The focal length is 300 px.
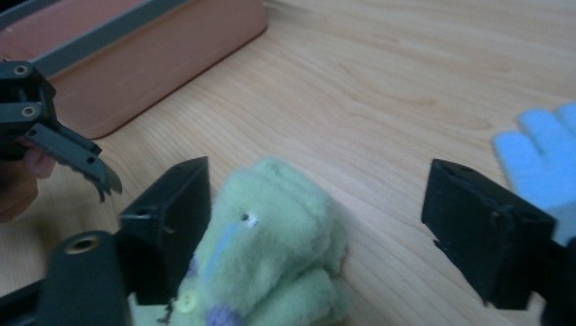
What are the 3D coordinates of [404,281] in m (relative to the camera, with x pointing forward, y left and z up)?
(0.156, -0.062, -0.063)

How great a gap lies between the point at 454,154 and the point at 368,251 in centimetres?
9.1

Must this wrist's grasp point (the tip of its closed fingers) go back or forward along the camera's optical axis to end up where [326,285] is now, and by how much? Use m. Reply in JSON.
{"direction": "forward", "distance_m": 0.032}

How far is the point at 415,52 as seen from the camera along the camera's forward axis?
272 mm

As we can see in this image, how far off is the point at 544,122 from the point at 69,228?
1.136 ft

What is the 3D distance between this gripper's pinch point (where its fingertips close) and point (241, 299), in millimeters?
65

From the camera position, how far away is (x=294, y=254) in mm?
134

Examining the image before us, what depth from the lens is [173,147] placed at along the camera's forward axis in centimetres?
26.2

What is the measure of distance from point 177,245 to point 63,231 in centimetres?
21.4

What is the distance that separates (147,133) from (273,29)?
193 mm

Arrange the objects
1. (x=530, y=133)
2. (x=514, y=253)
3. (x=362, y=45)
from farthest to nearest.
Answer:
(x=362, y=45) > (x=530, y=133) > (x=514, y=253)

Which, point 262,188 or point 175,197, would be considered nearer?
point 175,197

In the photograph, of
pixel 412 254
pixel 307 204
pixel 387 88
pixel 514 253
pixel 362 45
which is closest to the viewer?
pixel 514 253

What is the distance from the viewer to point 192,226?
0.084 meters

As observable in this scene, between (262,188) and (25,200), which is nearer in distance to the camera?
(262,188)

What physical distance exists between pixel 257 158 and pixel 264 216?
0.099 m

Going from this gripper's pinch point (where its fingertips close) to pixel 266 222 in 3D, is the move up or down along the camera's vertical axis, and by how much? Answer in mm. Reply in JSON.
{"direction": "down", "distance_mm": 21}

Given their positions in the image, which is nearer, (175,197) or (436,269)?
(175,197)

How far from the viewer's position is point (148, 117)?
29.8 cm

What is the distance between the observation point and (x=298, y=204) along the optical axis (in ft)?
0.458

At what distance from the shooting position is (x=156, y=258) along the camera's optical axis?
0.222ft

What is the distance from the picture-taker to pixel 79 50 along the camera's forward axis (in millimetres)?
236

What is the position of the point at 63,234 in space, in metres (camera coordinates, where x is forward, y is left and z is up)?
(0.226, 0.173, -0.055)

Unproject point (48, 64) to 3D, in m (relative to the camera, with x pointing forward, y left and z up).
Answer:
(0.228, 0.186, 0.076)

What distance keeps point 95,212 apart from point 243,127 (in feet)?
0.450

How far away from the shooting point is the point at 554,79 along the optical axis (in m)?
0.218

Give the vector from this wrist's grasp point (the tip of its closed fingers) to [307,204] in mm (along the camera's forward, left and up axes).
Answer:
(28, -1, -13)
